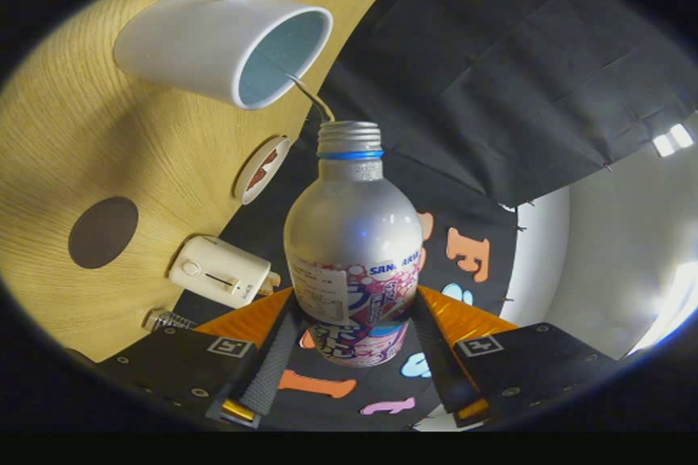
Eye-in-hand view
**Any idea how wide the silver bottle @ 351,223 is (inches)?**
2.3 in.

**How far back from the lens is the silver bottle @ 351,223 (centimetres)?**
9.9 cm.

